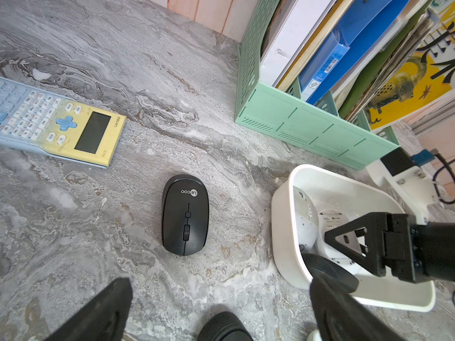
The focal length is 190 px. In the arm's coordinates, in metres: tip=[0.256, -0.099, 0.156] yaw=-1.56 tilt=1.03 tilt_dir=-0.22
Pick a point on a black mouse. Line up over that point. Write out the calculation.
Black mouse: at (184, 220)
Where the gripper would land: (174, 288)
Gap right in the image ≈ 0.001 m
Gap up in the image ≈ 0.064 m
Image right, in the arm's axes = (cos(yaw), sin(yaw)) = (cos(-1.56), sin(-1.56)) = (0.011, -1.000)
Image up, in the arm's axes = (-sin(yaw), cos(yaw)) = (1.000, 0.011)
Move = gap right × image right + gap up × image up = 0.001 × (0.011, -1.000) + 0.064 × (1.000, 0.011) = (0.064, 0.000) m
Target = tip + move = (0.256, -0.099) + (0.064, 0.000) = (0.320, -0.099) m
Distance to move = √(0.064² + 0.000²) = 0.064 m
Lined up before moving (within 0.02 m)? 0.064 ≥ 0.02, so no
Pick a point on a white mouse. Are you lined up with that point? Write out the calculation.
White mouse: at (304, 206)
Where the gripper would land: (174, 288)
Gap right in the image ≈ 0.168 m
Gap up in the image ≈ 0.096 m
Image right, in the arm's axes = (cos(yaw), sin(yaw)) = (cos(-1.56), sin(-1.56)) = (0.011, -1.000)
Image up, in the arm's axes = (-sin(yaw), cos(yaw)) = (1.000, 0.011)
Move = gap right × image right + gap up × image up = 0.168 × (0.011, -1.000) + 0.096 × (1.000, 0.011) = (0.098, -0.167) m
Target = tip + move = (0.256, -0.099) + (0.098, -0.167) = (0.354, -0.266) m
Distance to move = √(0.098² + (-0.167)²) = 0.194 m
Lined up (within 0.02 m)? 0.194 ≥ 0.02, so no
